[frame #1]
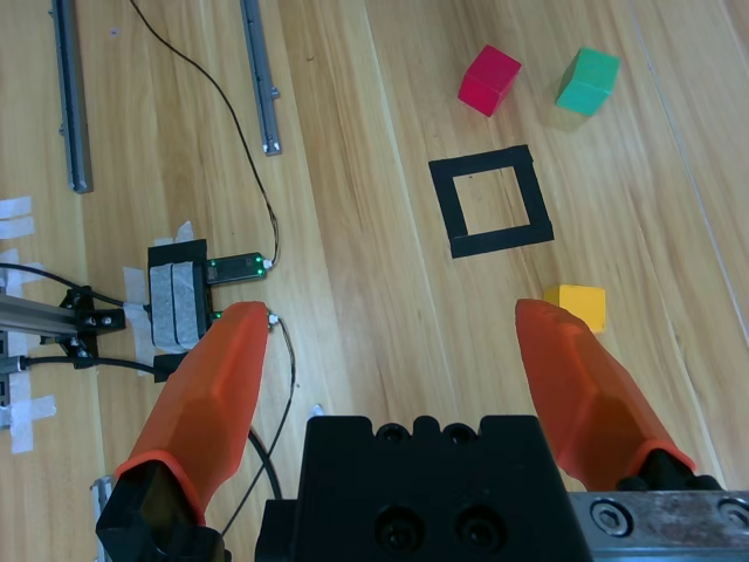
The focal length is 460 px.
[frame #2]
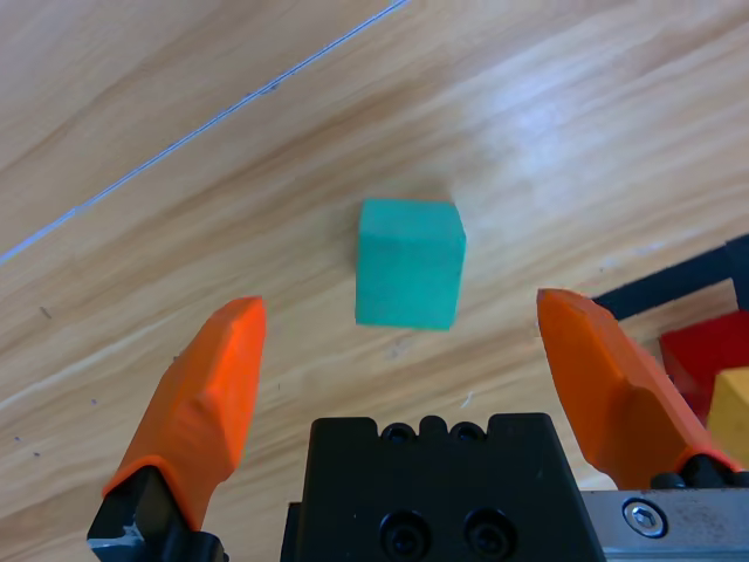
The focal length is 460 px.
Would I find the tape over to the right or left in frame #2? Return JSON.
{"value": "right"}
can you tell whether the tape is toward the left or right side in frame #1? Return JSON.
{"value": "left"}
